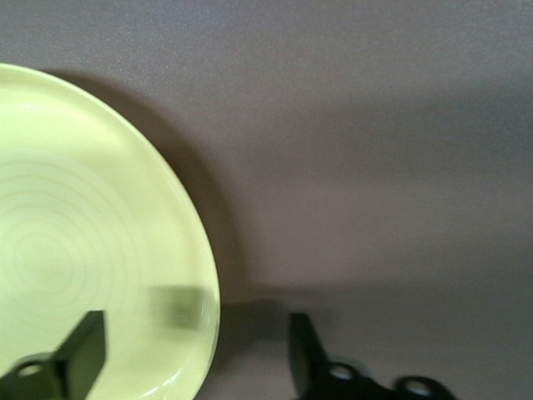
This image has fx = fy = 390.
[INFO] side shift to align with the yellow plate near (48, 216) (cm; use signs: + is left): +7
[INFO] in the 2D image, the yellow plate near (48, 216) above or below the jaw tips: above
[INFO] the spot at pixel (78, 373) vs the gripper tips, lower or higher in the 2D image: lower
